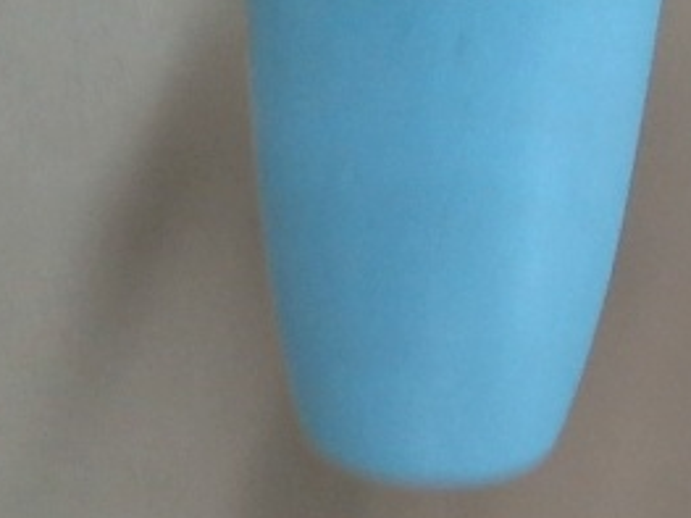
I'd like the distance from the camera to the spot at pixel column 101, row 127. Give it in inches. 21.2 inches from the camera.
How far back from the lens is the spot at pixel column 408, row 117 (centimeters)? Depth: 21.5 centimeters.
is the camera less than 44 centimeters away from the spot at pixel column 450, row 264 Yep.
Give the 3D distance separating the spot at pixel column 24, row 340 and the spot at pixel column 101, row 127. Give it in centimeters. That's roughly 11.1 centimeters.
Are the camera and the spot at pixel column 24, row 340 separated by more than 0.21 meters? Yep.
